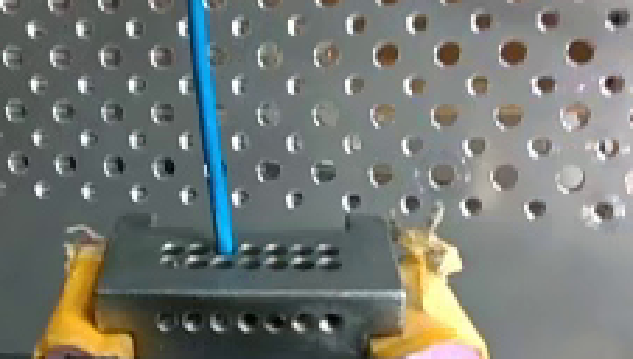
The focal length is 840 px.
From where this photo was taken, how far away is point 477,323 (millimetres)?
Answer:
roughly 289 millimetres
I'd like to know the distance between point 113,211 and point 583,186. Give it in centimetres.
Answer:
roughly 16.5 centimetres
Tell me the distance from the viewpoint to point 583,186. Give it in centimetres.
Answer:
roughly 27.8 centimetres
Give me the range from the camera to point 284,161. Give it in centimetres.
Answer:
roughly 29.6 centimetres
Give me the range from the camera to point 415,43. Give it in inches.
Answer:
roughly 11.1 inches
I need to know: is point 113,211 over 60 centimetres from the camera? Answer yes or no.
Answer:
no
